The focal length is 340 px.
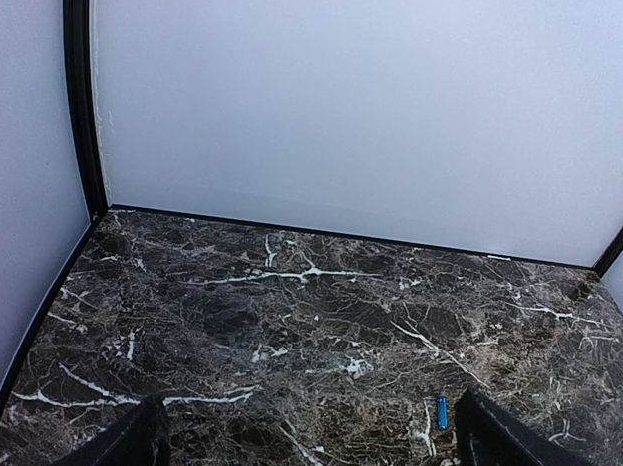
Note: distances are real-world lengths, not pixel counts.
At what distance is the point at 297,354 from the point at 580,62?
2.098ft

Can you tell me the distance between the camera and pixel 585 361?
0.435 metres

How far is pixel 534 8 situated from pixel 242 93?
46.3 centimetres

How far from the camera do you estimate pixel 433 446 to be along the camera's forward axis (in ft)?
1.029

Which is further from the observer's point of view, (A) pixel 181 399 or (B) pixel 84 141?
(B) pixel 84 141

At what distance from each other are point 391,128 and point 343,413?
0.392 meters

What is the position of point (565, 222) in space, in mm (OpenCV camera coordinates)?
(563, -24, 614)

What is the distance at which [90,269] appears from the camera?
410 millimetres

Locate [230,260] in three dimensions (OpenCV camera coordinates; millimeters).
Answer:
(-116, 39, 483)

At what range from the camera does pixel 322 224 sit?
1.940 feet

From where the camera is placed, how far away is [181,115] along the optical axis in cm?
46.1

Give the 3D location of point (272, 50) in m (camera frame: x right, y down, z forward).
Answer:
(-0.051, -0.245, 0.412)

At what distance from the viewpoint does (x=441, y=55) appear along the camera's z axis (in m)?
0.417

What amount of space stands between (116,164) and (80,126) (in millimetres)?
95

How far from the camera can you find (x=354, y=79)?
0.440 meters

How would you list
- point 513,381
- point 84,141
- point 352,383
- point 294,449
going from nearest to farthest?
point 294,449
point 352,383
point 513,381
point 84,141

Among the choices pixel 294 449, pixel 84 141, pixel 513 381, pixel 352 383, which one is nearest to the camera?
pixel 294 449

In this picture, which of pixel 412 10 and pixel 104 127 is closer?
pixel 412 10

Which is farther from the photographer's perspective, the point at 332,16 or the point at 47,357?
the point at 332,16

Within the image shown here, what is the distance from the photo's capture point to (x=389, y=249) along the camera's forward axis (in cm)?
57.4

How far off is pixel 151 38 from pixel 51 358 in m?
0.433

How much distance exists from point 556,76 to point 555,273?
424mm

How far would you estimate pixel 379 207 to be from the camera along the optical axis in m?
0.575
